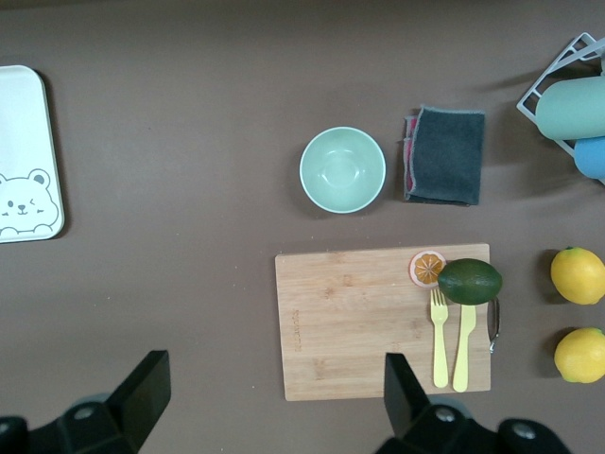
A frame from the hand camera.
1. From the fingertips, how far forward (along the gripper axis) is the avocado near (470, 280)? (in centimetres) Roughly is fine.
33 centimetres.
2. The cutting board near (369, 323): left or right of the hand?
Right.
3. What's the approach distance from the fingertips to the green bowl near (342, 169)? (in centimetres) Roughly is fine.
40 centimetres.
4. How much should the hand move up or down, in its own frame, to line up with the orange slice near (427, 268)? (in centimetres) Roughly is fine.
Down by 5 centimetres.
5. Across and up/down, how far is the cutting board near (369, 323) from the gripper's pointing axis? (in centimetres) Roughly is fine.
Right by 11 centimetres and down by 13 centimetres.
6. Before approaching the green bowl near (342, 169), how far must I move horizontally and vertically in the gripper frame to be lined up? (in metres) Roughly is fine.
Right by 0.07 metres and up by 0.10 metres.
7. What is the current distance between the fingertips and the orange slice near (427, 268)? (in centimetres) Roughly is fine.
44 centimetres.
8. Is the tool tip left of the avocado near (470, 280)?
Yep.
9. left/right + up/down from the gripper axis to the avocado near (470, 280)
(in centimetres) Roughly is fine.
Right by 24 centimetres and down by 5 centimetres.
